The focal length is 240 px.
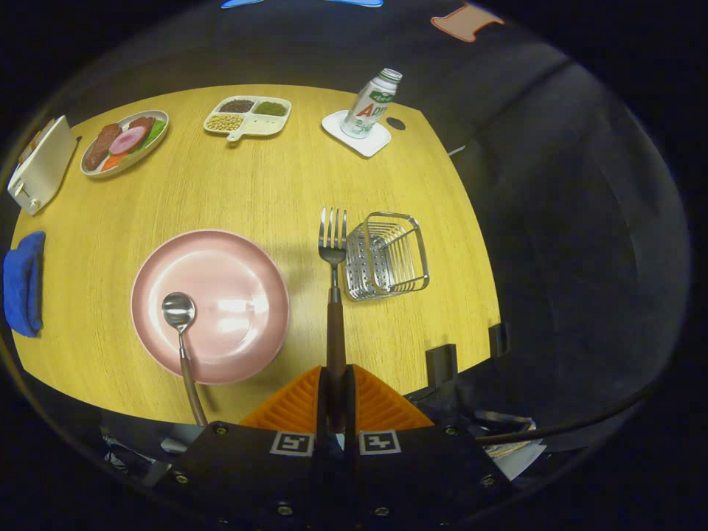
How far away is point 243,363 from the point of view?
0.24 metres

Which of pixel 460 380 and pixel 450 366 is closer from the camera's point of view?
pixel 450 366

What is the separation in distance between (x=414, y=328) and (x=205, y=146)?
511mm

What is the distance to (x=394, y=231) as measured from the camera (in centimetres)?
32.2

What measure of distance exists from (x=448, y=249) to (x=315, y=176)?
28.9cm

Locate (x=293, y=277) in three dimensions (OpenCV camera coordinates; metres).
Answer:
(-0.081, 0.019, 0.312)

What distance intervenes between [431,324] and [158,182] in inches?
20.83

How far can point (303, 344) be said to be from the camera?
0.29 meters

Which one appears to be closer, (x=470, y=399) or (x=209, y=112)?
(x=209, y=112)

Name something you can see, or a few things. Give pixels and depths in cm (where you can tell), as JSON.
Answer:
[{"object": "spoon", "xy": [181, 323], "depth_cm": 21.8}, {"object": "blue cloth", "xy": [24, 284]}, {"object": "wire cutlery holder", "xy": [388, 257]}, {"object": "yellow wood-grain tabletop", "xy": [231, 192], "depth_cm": 31.0}, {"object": "fork", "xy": [332, 273]}, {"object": "white bottle", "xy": [372, 103], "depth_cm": 33.5}]

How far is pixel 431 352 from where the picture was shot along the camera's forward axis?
34.5 cm

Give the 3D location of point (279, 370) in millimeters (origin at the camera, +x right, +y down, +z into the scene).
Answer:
(-94, 155, 268)

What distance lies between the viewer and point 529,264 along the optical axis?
0.60 meters

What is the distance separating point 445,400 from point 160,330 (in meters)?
1.67

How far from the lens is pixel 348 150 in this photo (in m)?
0.42

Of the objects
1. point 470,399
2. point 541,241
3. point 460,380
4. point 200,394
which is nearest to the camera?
point 200,394

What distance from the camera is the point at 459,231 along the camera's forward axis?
468mm

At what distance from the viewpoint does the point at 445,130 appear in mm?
660
